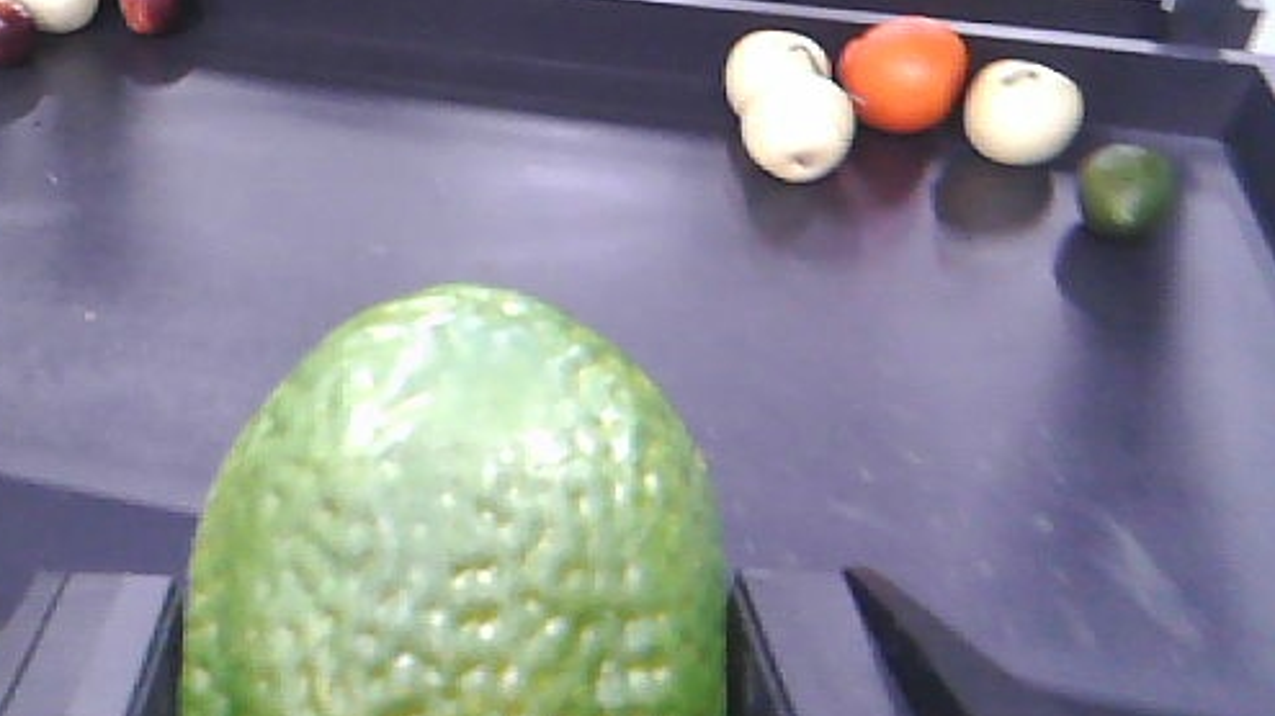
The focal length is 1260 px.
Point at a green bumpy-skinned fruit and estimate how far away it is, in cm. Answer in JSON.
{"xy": [452, 652], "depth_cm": 10.1}
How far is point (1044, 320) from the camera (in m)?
0.854
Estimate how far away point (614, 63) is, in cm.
118.6
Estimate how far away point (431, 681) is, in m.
0.100
